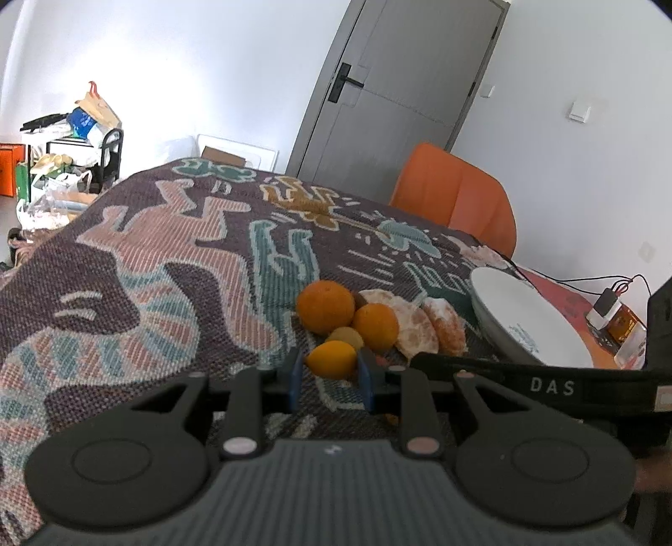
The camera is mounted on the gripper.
(1) Does the yellow-orange citrus fruit at (325, 305) measure less than 60 millimeters from side to side? True or false?
Solution: True
(2) The yellow-orange citrus fruit at (325, 305) is how far from the white plate at (516, 319) (millimeters)?
Solution: 299 millimeters
(3) What depth does the camera see the patterned cloth at (185, 270) at (millimeters)?
Solution: 228 millimeters
